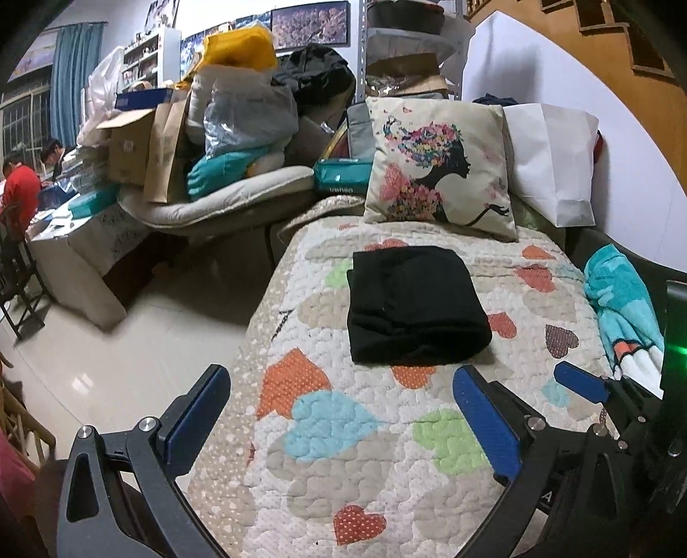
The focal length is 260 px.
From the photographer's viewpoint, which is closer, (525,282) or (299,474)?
(299,474)

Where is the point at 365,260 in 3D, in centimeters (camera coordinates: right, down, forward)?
(3.4, -4.1, 38.2)

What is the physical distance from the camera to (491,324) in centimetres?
36.1

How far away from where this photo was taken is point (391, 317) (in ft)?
1.03

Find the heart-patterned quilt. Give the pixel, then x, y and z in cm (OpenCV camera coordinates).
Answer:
[365,429], at (2.4, 14.5, 24.3)

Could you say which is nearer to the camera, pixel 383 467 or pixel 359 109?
pixel 383 467

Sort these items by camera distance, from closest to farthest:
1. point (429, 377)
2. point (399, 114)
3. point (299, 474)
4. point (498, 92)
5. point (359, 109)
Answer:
point (299, 474) < point (429, 377) < point (399, 114) < point (359, 109) < point (498, 92)

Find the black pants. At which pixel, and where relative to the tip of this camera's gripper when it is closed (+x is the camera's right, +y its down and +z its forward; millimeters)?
(414, 307), offset (90, -12, 186)

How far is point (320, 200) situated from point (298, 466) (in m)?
0.62

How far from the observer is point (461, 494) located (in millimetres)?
174

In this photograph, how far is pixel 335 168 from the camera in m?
0.67

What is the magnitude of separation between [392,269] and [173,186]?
27.19 inches

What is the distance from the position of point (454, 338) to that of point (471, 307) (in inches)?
1.83

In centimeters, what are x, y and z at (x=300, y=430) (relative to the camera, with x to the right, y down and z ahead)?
(-4.3, 14.6, 24.3)

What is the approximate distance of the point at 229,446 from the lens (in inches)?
8.98

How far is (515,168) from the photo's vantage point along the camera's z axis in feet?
1.83

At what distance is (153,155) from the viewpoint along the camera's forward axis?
597mm

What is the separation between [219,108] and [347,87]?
0.59m

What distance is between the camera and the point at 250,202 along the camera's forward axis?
1.970 feet

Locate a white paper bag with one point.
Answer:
(554,159)
